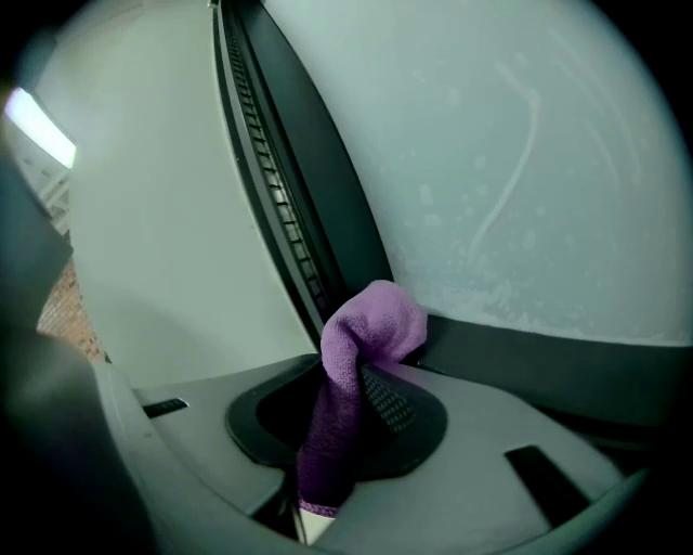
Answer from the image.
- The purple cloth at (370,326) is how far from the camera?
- 11 centimeters.
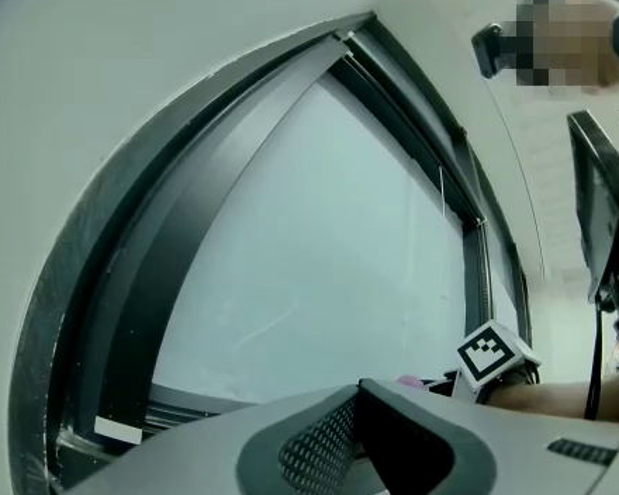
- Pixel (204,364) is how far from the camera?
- 20 centimeters.
